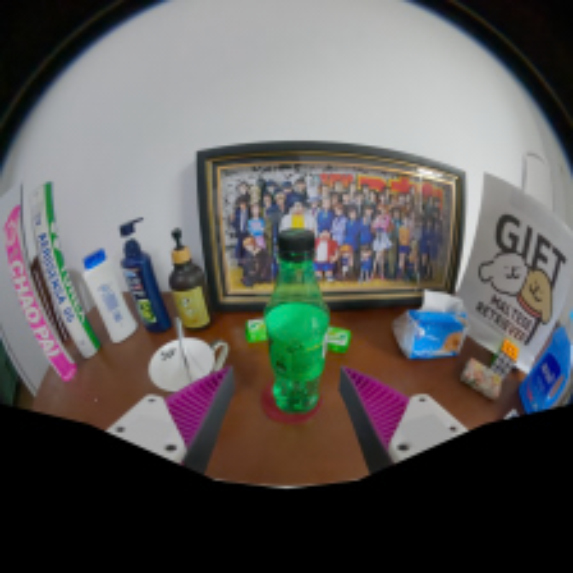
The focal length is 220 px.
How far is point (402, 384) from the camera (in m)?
0.307
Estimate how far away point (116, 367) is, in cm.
33.1
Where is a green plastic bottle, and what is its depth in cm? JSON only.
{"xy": [298, 318], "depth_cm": 18.7}
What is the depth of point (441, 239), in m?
0.440
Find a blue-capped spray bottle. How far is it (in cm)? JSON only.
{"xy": [139, 269], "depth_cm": 35.3}
